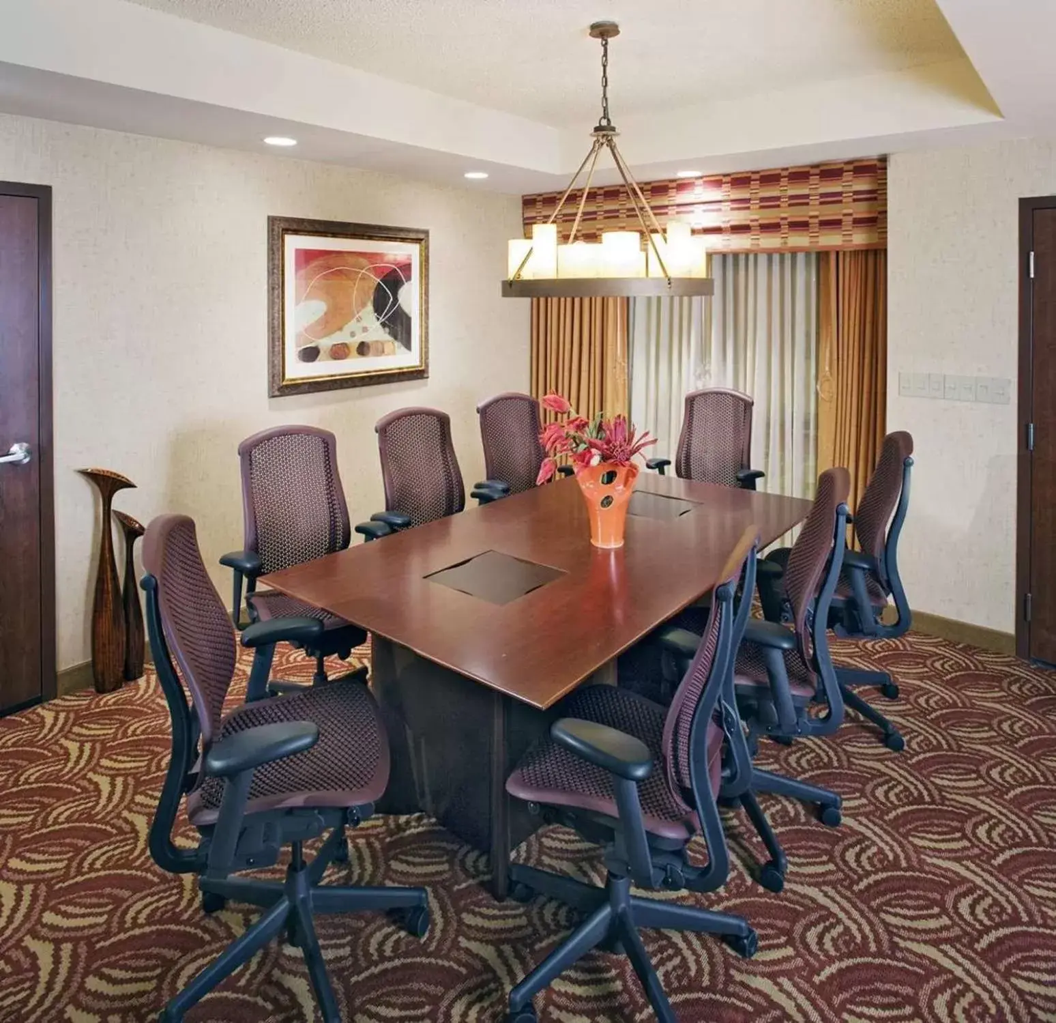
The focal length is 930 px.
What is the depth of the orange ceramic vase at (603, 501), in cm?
327.3
